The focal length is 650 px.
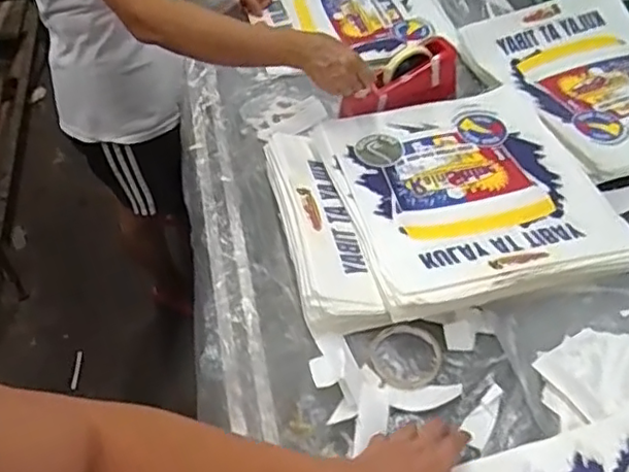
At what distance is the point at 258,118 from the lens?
1101 mm

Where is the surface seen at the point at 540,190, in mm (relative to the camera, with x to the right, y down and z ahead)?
(319, -65, 914)

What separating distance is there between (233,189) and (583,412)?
1.779ft

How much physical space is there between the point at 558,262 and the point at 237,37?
529 mm

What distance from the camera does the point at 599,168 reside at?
959 mm

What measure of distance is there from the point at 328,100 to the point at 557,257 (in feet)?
1.573

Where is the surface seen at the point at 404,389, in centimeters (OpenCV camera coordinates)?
(10.5, 17.9, 75.8)

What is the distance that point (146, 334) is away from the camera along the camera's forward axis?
69.82 inches

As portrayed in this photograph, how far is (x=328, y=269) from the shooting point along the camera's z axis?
0.810 meters

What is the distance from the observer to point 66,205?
201.6 centimetres

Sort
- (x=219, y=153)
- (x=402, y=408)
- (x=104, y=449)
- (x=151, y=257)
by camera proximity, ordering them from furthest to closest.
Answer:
(x=151, y=257)
(x=219, y=153)
(x=402, y=408)
(x=104, y=449)

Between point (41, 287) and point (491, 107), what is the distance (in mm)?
1387

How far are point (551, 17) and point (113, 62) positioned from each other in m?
0.780

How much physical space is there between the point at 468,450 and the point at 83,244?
136.1cm

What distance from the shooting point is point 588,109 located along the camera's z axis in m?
1.061

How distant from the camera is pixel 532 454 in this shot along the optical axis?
2.267 ft

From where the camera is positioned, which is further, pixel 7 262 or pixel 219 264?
pixel 7 262

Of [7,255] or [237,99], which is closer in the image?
[237,99]

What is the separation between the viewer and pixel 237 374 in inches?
29.43

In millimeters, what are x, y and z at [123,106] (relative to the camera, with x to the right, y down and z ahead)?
(-372, -252, 1261)

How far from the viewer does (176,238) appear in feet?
5.480

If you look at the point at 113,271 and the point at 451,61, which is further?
the point at 113,271

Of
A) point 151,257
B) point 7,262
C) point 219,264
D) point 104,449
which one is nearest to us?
point 104,449
